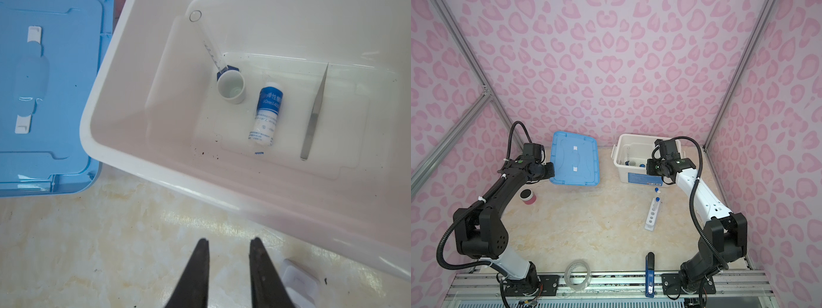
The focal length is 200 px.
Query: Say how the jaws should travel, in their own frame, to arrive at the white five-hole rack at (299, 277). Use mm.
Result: 89 millimetres to the right, then 166 millimetres down, then 81 millimetres forward
